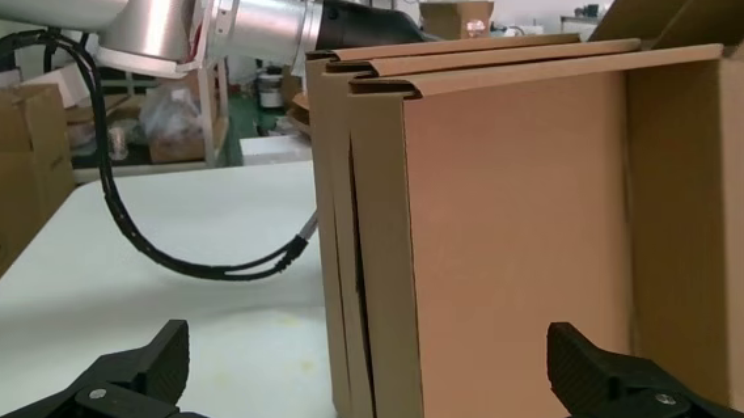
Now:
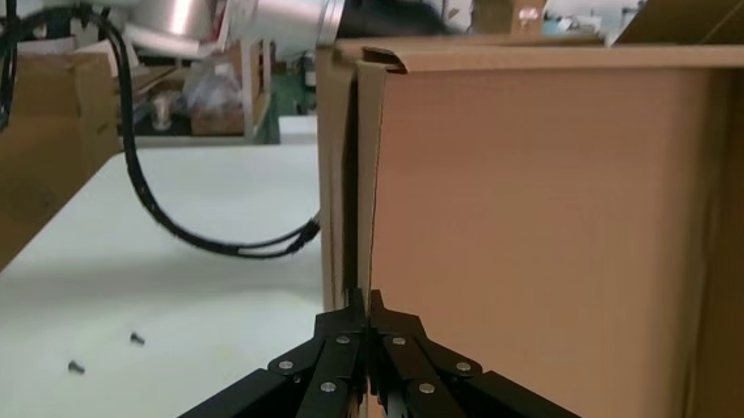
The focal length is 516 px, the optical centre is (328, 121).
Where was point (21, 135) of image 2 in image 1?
out of view
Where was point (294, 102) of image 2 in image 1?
[253, 124]
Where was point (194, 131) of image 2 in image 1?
[153, 159]
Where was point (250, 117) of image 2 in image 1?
[211, 141]
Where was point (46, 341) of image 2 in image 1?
[28, 386]
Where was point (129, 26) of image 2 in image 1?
[100, 49]
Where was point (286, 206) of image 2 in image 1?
[265, 225]
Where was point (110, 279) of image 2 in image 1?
[90, 315]
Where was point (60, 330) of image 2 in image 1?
[43, 373]
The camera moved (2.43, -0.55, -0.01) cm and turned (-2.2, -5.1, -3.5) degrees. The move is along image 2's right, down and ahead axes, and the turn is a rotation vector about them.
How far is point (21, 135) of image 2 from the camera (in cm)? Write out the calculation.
Same point in image 1: out of view, so can't triangulate
Depth ≈ 157.9 cm
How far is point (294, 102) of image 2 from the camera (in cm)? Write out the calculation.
Same point in image 1: (253, 124)
Lens distortion: small
Without the rotation = (253, 124) rotated by (2.2, 5.1, 3.5) degrees = (300, 101)
Disparity in x = 300 - 294 = 6 px, too small to triangulate
Depth ≈ 329.4 cm
